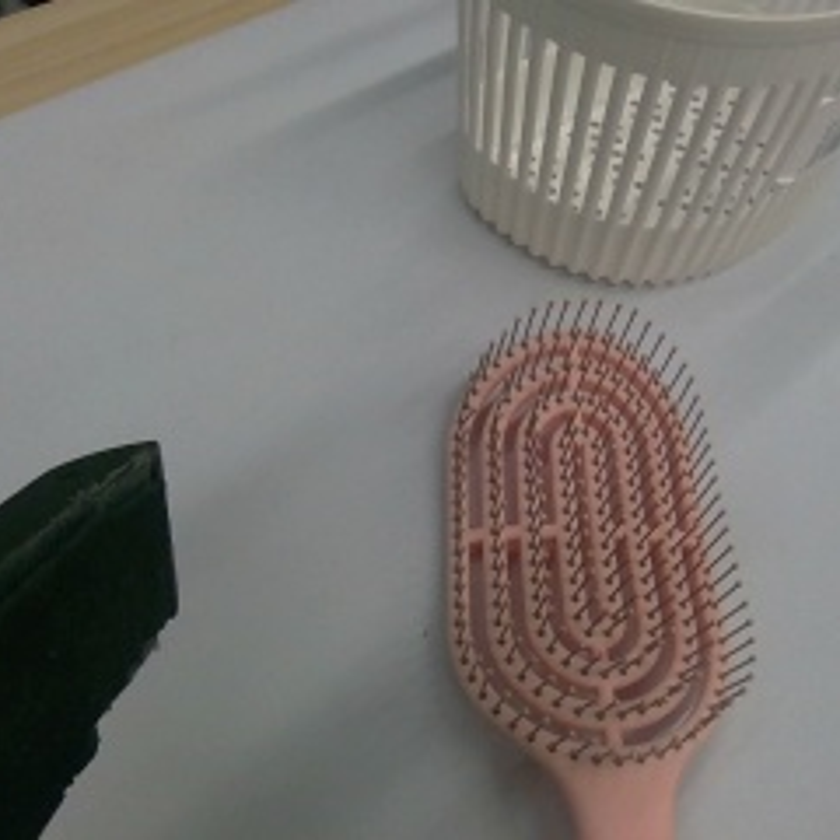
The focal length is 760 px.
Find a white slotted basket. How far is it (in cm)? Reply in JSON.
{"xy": [659, 117], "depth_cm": 20.2}
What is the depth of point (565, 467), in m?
0.214
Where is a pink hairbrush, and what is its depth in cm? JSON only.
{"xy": [600, 631], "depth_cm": 18.9}
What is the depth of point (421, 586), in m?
0.206
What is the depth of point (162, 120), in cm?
29.3
